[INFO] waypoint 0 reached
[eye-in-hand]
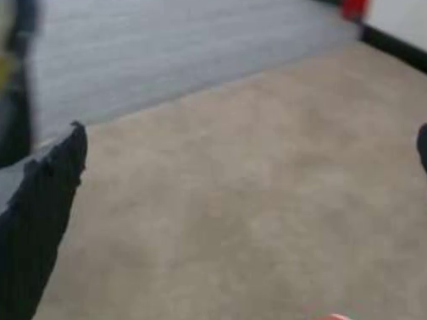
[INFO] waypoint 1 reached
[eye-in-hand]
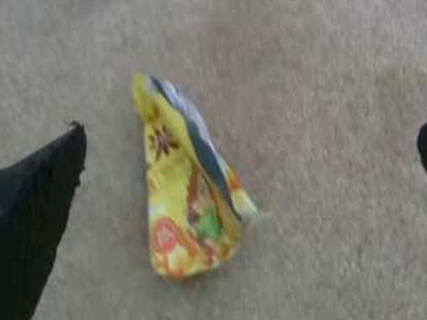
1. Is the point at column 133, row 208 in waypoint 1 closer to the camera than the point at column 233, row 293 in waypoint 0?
yep
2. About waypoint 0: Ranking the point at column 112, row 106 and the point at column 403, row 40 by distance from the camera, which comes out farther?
the point at column 403, row 40
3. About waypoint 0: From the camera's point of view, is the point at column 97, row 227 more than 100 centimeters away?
nope
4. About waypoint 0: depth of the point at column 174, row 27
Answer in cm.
120.8 centimeters
